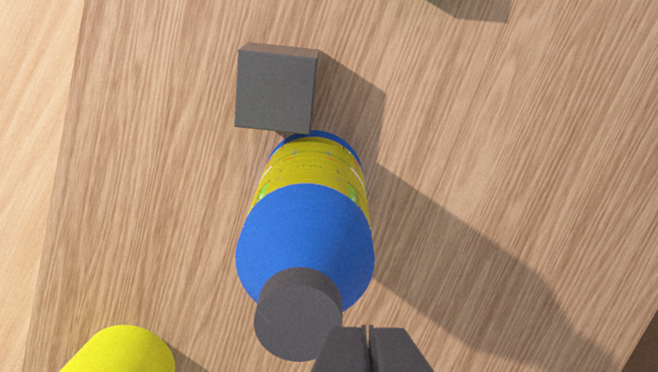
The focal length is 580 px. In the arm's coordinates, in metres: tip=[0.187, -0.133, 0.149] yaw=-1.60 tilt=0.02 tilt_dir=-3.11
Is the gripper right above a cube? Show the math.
Cube: at (275, 87)
Where the gripper would land: (357, 236)
Error right in the image ≈ -0.039 m
Error up in the image ≈ 0.045 m
Image right, in the arm's axes = (cos(yaw), sin(yaw)) = (cos(-1.60), sin(-1.60)) = (-0.029, -1.000)
Image up, in the arm's axes = (-sin(yaw), cos(yaw)) = (1.000, -0.029)
Move = error right × image right + error up × image up = -0.039 × (-0.029, -1.000) + 0.045 × (1.000, -0.029) = (0.046, 0.038) m
New position = tip + move = (0.187, -0.133) + (0.046, 0.038) = (0.233, -0.095) m
Length of the move = √(0.046² + 0.038²) = 0.060 m
Lined up (within 0.02 m)? 0.060 ≥ 0.02, so no
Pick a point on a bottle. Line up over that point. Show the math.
Bottle: at (306, 243)
Where the gripper would land: (357, 236)
Error right in the image ≈ -0.020 m
Error up in the image ≈ 0.003 m
Image right, in the arm's axes = (cos(yaw), sin(yaw)) = (cos(-1.60), sin(-1.60)) = (-0.029, -1.000)
Image up, in the arm's axes = (-sin(yaw), cos(yaw)) = (1.000, -0.029)
Move = error right × image right + error up × image up = -0.020 × (-0.029, -1.000) + 0.003 × (1.000, -0.029) = (0.004, 0.020) m
New position = tip + move = (0.187, -0.133) + (0.004, 0.020) = (0.191, -0.113) m
Length of the move = √(0.004² + 0.020²) = 0.02040 m
Lined up to begin with (within 0.02 m)? 0.02040 ≥ 0.02, so no
